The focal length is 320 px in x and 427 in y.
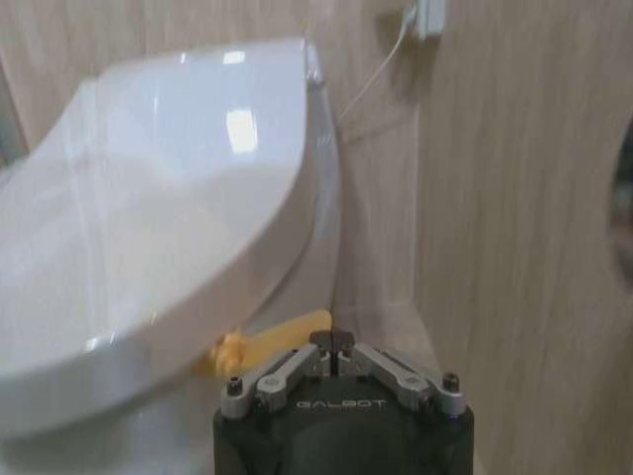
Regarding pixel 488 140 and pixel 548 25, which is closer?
pixel 548 25

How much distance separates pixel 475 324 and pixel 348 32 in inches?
22.87

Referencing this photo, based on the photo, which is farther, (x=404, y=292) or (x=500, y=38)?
(x=404, y=292)

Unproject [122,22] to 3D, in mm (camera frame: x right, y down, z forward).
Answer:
(-468, -390, 777)

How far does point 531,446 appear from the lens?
1.558 ft

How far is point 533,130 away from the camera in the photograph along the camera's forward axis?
435 millimetres

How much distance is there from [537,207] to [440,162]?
13.27 inches

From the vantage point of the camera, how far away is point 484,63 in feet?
1.796

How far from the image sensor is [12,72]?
31.40 inches

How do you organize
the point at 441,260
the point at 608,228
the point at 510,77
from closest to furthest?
the point at 608,228, the point at 510,77, the point at 441,260

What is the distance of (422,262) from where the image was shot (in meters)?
0.888

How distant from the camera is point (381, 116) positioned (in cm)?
81.9

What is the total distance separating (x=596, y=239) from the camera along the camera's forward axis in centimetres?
34.4

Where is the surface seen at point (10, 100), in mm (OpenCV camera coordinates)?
(-768, -257, 811)

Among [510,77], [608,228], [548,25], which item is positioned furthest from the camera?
[510,77]

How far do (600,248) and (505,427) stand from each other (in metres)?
0.312

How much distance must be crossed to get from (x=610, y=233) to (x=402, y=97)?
1.827 feet

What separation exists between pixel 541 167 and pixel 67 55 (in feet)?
3.328

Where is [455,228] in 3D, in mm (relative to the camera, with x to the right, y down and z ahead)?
(305, -15, 697)

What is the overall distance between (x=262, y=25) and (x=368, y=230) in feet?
1.551

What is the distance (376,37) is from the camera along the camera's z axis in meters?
0.788

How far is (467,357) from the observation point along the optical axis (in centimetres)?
67.2

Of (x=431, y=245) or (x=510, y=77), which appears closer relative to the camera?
(x=510, y=77)
